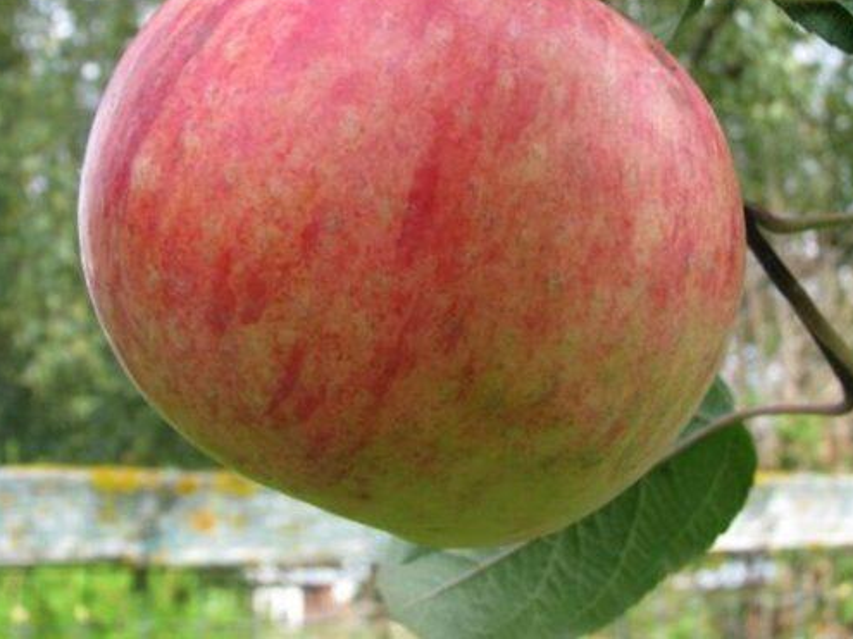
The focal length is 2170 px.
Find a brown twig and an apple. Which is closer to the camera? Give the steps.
Brown twig: pixel (809, 317), depth ≈ 31.3 cm
Apple: pixel (410, 231), depth ≈ 25.2 cm
Compare the depths: 25.2 < 31.3
Closer: apple
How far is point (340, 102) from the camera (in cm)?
25.5
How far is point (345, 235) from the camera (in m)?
0.253
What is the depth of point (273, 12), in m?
0.266
